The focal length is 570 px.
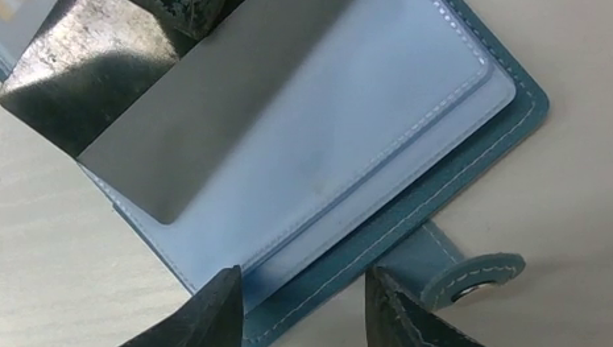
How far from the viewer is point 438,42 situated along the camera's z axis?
136mm

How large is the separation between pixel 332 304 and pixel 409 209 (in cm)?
3.4

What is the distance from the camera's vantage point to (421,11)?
136mm

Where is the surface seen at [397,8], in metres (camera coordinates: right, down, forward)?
(0.021, -0.038, 0.137)

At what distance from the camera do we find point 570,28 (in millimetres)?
140

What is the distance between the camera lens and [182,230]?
0.486ft

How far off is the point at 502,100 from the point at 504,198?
0.026m

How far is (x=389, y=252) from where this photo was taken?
0.481 ft

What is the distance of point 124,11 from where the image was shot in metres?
0.143

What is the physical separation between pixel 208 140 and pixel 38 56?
0.048 meters

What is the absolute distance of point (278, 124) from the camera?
142mm

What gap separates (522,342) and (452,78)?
7.1cm

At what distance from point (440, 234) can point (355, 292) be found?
0.090 ft

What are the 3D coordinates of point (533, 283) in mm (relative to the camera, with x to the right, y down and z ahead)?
(58, 28, 144)

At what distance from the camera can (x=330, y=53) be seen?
139 mm

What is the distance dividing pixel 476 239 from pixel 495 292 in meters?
0.015

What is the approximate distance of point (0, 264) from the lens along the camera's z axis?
0.167 metres

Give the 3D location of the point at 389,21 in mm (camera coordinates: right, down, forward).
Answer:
(20, -36, 137)
